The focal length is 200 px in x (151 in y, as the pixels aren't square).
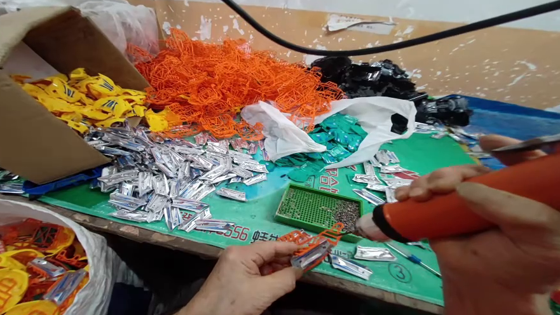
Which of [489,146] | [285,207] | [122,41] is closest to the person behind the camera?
[489,146]

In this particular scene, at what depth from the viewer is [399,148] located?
1.976 feet

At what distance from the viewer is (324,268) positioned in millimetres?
300

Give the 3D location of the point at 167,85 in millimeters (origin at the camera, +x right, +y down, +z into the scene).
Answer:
(-324, -275, 538)

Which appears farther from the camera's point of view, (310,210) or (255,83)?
(255,83)

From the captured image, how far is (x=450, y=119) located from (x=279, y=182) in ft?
2.248

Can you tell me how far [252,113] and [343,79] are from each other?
1.154ft

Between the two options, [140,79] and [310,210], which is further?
[140,79]

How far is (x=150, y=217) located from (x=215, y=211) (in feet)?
0.347

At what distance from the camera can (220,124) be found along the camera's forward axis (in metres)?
0.548

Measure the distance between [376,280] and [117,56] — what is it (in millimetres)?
761

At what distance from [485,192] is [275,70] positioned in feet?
1.973

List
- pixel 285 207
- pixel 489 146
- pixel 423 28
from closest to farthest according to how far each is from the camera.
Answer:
pixel 489 146 → pixel 285 207 → pixel 423 28

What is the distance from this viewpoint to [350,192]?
43.1cm

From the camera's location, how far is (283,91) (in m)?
0.532

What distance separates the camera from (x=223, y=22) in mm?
731

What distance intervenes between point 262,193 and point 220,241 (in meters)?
0.131

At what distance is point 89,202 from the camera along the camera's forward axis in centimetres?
31.9

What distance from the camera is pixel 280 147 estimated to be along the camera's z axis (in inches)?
18.69

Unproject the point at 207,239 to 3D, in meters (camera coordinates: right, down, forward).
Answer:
(-0.113, 0.168, 0.302)

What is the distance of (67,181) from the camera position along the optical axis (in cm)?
31.3

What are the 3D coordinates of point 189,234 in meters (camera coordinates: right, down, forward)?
(-0.144, 0.160, 0.305)

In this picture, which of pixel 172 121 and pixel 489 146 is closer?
pixel 489 146
